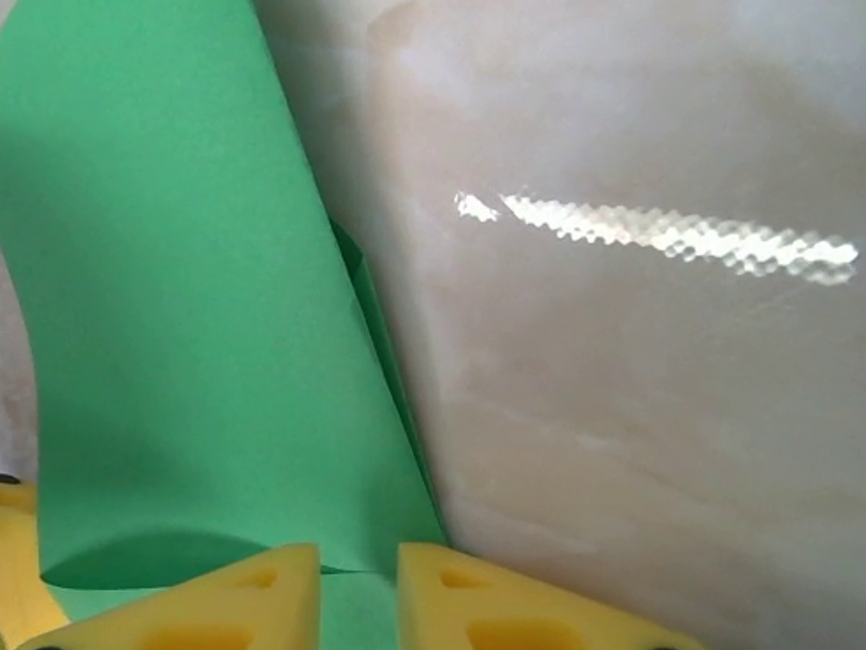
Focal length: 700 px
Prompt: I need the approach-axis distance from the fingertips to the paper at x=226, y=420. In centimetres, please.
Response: I'd say 2.0 cm.

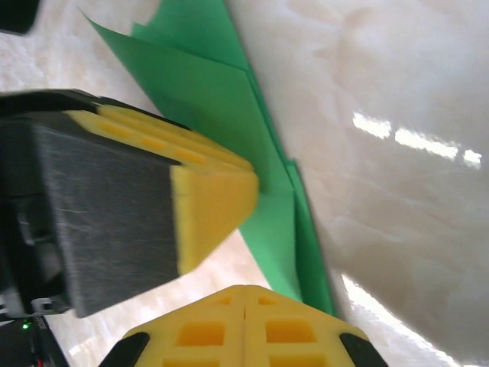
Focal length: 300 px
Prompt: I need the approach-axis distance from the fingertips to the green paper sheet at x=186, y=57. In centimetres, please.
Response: I'd say 7.3 cm.

